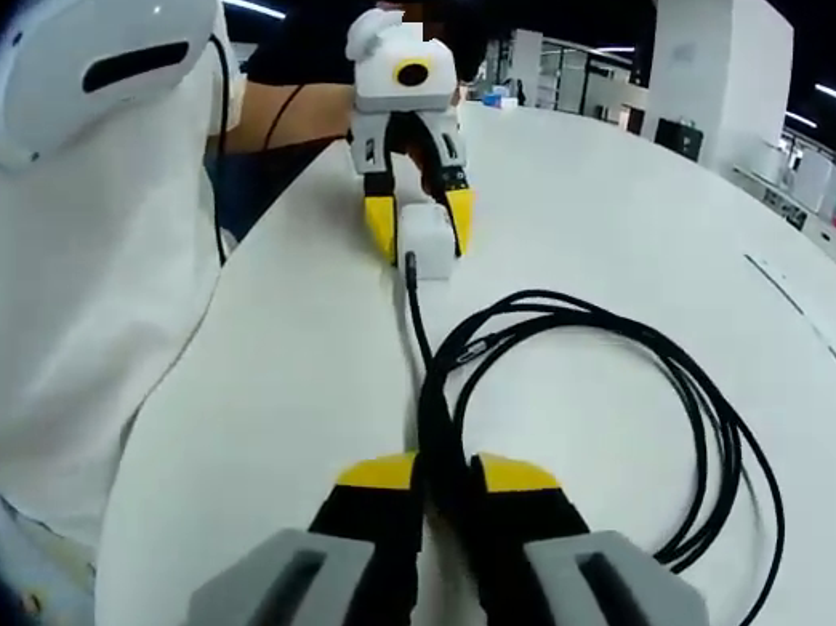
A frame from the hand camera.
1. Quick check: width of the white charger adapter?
36 mm
